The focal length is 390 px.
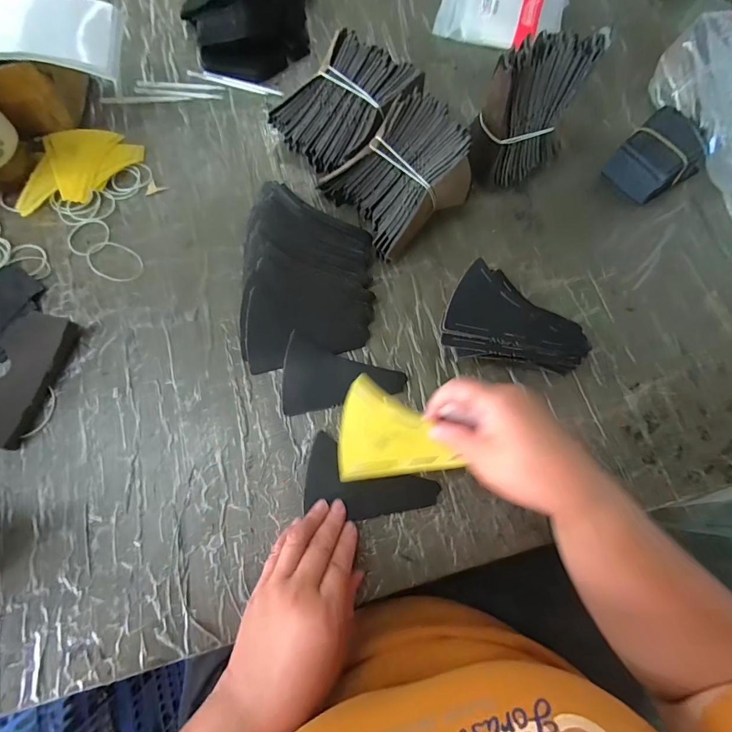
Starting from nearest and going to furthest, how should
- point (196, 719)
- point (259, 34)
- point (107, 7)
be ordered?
point (196, 719) → point (107, 7) → point (259, 34)

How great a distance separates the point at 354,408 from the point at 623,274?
35.9cm

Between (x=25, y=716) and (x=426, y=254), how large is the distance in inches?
30.27

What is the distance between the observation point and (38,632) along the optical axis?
1.025 feet

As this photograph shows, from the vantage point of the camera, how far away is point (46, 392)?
0.369 metres

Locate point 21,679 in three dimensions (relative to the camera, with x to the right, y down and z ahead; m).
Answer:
(-0.270, 0.245, 0.302)

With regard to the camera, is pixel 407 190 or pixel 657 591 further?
pixel 407 190

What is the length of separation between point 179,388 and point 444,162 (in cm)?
35.2

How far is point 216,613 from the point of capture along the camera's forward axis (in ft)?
1.073

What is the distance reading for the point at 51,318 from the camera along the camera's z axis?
1.258 ft

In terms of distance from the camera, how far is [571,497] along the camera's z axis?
0.866 ft

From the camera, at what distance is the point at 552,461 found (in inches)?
10.57

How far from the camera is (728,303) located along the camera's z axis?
454 millimetres

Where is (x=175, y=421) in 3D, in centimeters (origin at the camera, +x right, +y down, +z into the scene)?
(-18.6, 5.3, 37.4)

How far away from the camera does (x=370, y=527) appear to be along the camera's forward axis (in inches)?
14.10

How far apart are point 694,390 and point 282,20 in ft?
2.205

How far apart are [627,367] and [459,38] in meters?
0.498

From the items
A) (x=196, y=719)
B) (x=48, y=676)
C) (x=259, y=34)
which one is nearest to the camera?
(x=196, y=719)

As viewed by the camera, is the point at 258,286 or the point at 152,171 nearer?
the point at 258,286

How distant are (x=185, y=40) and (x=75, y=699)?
3.188 feet

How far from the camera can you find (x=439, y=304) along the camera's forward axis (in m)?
0.430

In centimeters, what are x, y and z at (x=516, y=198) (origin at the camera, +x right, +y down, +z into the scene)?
(18.4, -20.7, 48.2)

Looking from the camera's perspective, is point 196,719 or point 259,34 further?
point 259,34
